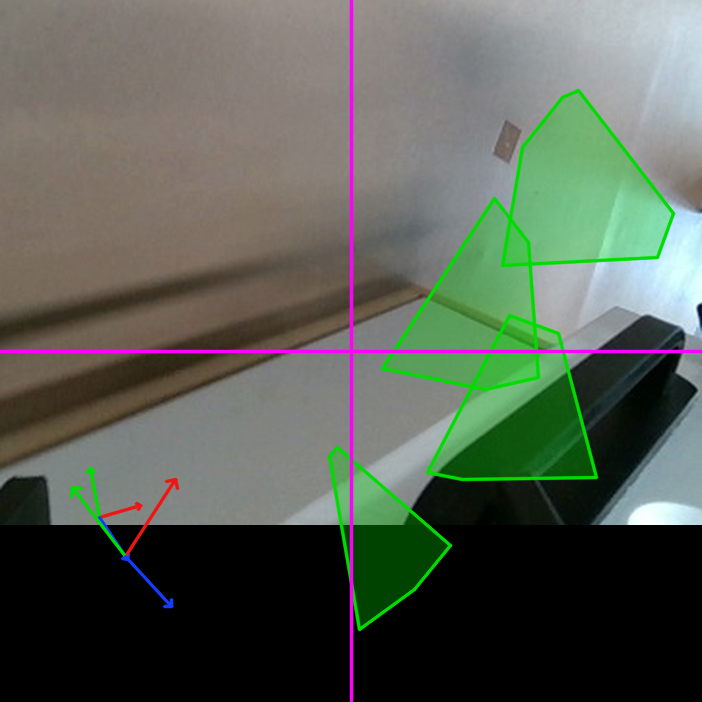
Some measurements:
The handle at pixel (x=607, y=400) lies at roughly 22 cm from the camera.
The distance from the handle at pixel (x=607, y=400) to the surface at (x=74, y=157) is 17 cm.
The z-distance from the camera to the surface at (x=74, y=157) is 23 cm.
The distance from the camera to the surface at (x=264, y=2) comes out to 27 cm.
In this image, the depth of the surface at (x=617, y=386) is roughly 22 cm.
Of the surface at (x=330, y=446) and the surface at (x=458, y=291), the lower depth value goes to the surface at (x=330, y=446).
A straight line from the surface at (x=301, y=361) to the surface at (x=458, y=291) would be 19 cm long.
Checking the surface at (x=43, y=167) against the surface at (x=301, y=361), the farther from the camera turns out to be the surface at (x=301, y=361).
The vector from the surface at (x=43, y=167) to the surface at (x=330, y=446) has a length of 14 cm.
